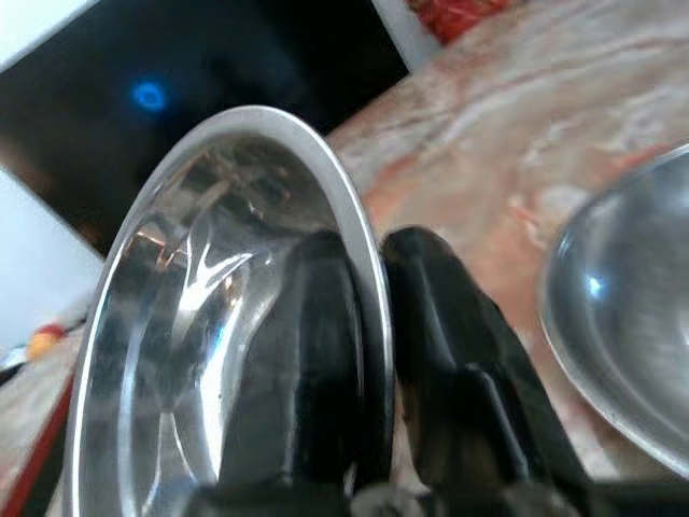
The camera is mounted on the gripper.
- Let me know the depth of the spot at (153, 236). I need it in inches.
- Maybe 6.5 in.
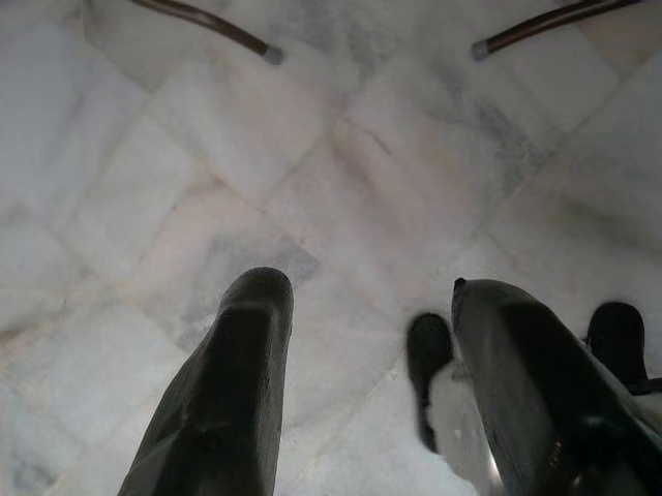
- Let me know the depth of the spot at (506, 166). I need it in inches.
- Maybe 24.9 in.
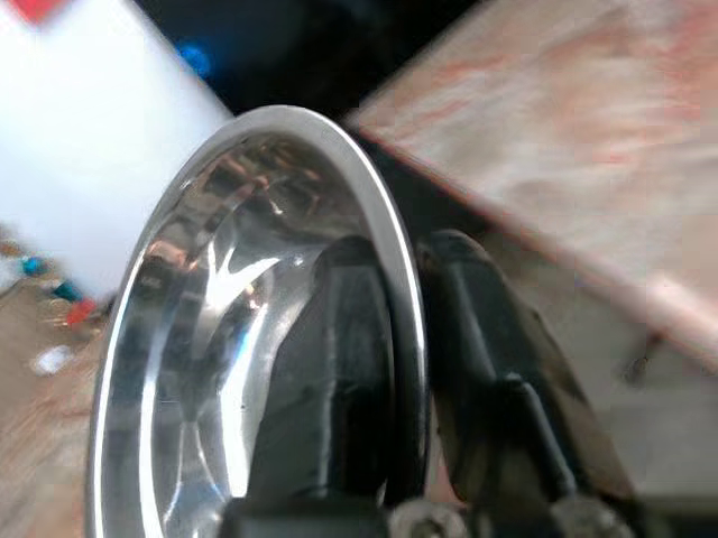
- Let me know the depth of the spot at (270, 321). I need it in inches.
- Maybe 6.5 in.
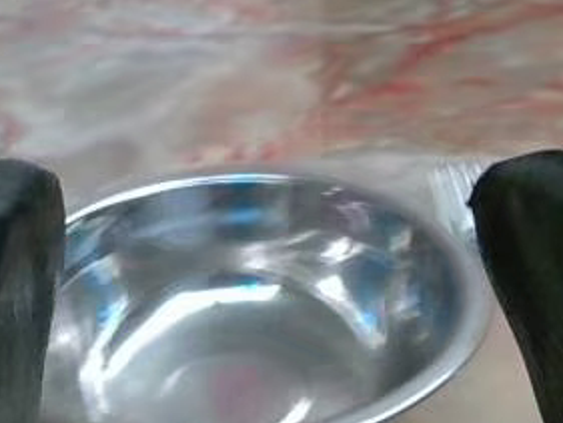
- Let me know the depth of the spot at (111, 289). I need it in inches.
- Maybe 10.7 in.
